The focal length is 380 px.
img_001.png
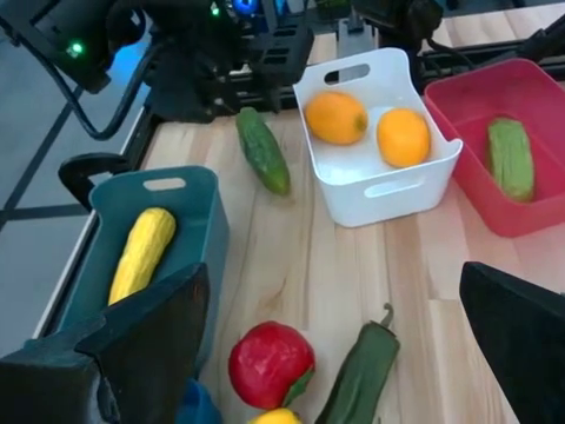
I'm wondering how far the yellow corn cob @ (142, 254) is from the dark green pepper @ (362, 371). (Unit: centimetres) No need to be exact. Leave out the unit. 25
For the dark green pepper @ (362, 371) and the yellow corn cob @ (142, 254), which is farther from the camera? yellow corn cob
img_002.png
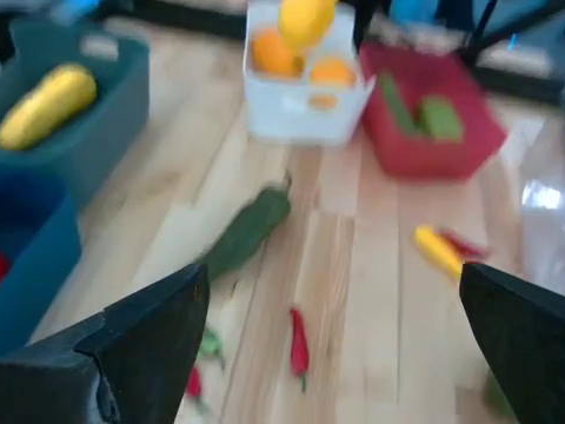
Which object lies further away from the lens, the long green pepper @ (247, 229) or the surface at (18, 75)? surface at (18, 75)
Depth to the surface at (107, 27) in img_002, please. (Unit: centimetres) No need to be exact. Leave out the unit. 58
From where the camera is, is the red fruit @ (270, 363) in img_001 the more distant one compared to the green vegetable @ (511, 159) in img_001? nope
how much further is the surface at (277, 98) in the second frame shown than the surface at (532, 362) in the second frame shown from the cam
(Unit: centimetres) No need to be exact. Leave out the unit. 32
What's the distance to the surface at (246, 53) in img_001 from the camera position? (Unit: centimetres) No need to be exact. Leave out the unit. 34
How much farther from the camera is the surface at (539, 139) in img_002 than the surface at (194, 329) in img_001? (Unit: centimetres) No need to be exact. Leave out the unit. 40
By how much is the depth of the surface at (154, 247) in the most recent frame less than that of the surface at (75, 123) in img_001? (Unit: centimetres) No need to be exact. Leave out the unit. 191
